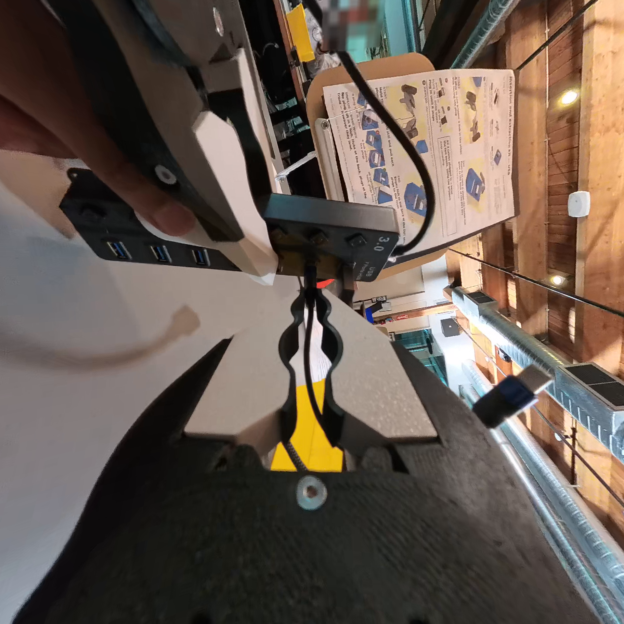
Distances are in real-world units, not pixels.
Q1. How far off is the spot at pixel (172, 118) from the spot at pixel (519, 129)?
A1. About 501.1 cm.

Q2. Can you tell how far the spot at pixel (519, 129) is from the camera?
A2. About 347.7 cm.

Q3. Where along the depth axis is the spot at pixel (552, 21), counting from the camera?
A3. About 302.8 cm.

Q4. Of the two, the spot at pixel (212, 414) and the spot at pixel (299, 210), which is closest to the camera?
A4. The spot at pixel (212, 414).

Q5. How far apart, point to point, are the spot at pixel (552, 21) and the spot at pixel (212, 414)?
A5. About 529.6 cm.

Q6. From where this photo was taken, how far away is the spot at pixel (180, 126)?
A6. About 7.0 cm.

